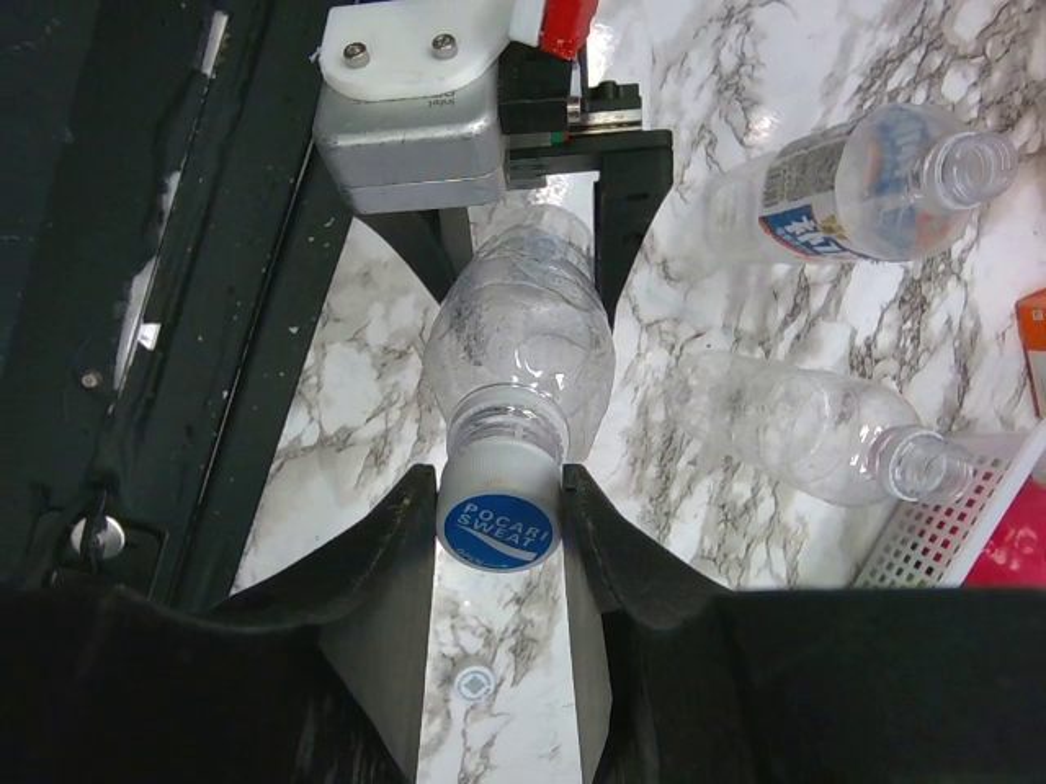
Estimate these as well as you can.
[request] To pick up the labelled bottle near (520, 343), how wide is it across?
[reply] Approximately 5.5 cm.
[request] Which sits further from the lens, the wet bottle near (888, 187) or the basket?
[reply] The basket.
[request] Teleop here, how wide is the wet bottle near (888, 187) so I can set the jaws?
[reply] Approximately 6.3 cm.
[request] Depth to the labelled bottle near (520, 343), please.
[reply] Approximately 18.4 cm.
